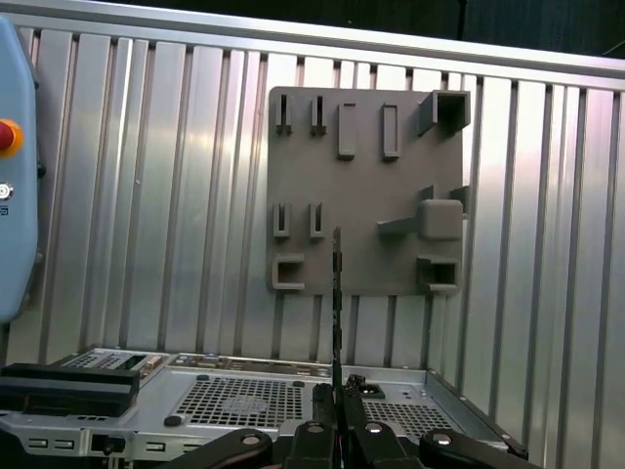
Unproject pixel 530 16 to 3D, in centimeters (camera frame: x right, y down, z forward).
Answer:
(74.9, -76.3, 130.5)

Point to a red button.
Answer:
[6,136]

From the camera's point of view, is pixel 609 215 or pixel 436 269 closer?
pixel 436 269

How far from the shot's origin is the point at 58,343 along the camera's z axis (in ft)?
1.282

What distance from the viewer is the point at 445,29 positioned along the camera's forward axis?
49.54 inches

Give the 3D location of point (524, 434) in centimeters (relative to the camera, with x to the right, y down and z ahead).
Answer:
(23.1, 21.0, 41.4)

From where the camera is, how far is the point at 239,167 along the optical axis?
0.406 m

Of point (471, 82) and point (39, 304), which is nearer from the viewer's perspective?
point (39, 304)

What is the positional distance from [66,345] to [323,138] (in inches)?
13.35

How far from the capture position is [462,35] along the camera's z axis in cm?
124.1

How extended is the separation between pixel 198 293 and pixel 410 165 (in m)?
0.259

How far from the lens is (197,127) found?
0.405 meters

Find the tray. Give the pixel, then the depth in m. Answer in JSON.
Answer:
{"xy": [365, 185], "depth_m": 0.406}

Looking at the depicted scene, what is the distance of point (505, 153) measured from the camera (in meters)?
0.422

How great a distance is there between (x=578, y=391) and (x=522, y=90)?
33.6 centimetres

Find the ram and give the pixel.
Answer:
(337,293)

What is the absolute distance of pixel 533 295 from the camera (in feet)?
1.368

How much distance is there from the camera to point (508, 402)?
0.413 meters

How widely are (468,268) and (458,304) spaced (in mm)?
40

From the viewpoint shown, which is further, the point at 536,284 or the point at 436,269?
the point at 536,284
